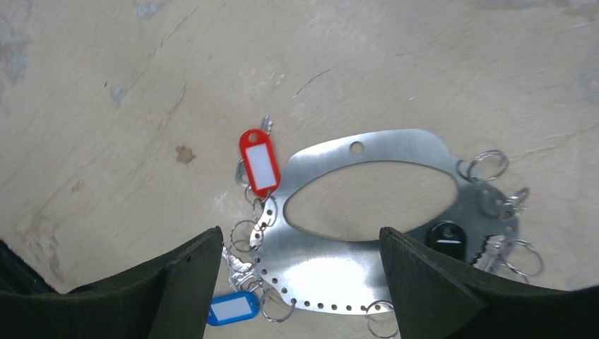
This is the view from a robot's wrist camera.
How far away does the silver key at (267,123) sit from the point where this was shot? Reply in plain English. The silver key at (267,123) lies at roughly 0.217 m from the camera.
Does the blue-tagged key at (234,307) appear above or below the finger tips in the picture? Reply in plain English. The blue-tagged key at (234,307) appears below the finger tips in the picture.
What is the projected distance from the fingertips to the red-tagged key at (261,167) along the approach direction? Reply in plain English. The approach-axis offset between the TCP and the red-tagged key at (261,167) is 0.067 m.
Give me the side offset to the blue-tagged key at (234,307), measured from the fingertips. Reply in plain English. Centering the tool tip on the blue-tagged key at (234,307) calls for a sideways translation of 0.051 m to the left.
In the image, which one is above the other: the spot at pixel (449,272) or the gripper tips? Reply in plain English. The gripper tips appear above the spot at pixel (449,272) in the image.
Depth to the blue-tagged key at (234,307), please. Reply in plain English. The scene depth at the blue-tagged key at (234,307) is 0.225 m.
